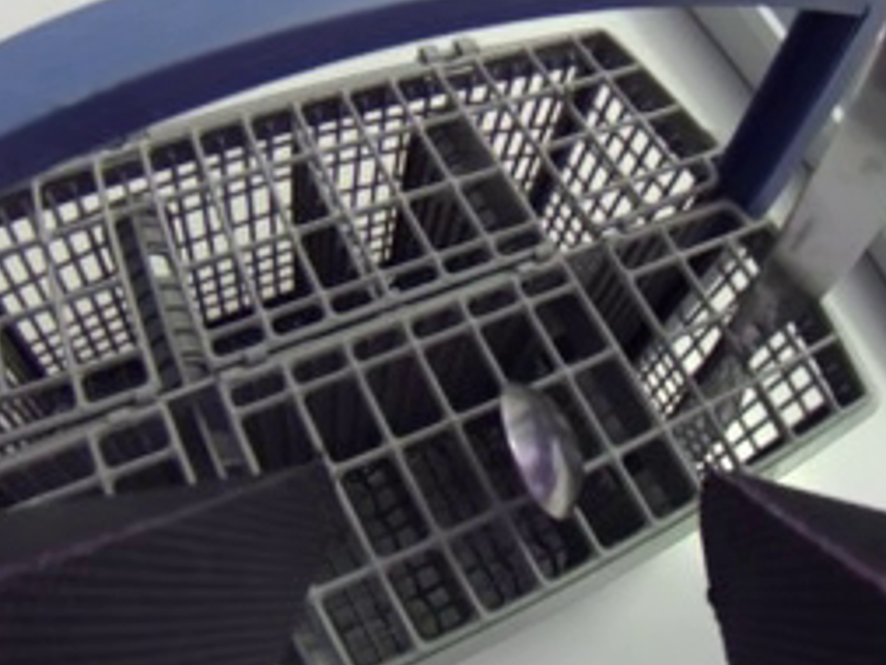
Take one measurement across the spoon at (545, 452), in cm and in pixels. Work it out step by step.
True size ≈ 2.8 cm
Endpoints: (517, 387), (571, 512)
Size in the image = √((571 − 517)² + (512 − 387)²) = 136 px
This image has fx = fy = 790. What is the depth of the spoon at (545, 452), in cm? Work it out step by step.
Depth = focal length × true size / size in the image = 790 × 2.8 / 136 = 16.3 cm
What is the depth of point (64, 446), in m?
0.139
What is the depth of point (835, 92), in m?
0.173
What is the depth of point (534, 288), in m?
0.193
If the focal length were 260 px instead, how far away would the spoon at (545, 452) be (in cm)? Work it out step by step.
Depth = focal length × true size / size in the image = 260 × 2.8 / 136 = 5.4 cm
